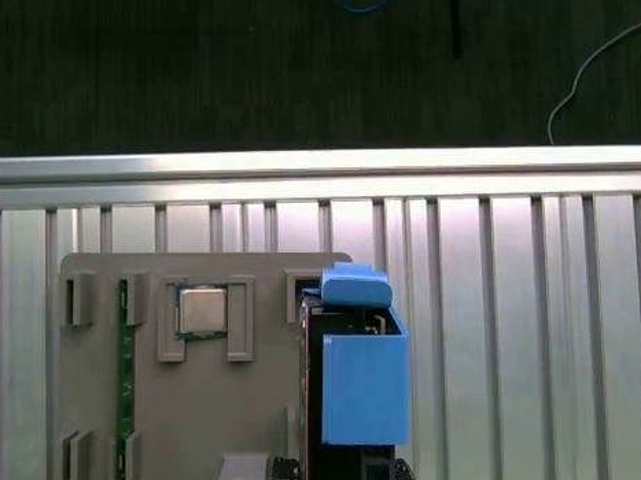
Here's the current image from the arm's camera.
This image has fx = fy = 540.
the spot at pixel column 151, row 52 depth from viewpoint (m) ... 1.2
further back: the spot at pixel column 209, row 45 or the spot at pixel column 17, row 447 ... spot at pixel column 209, row 45
the spot at pixel column 55, row 418 camera range (m) ... 0.4
dist the spot at pixel column 205, row 130 to the spot at pixel column 209, row 45 (m) ... 0.2
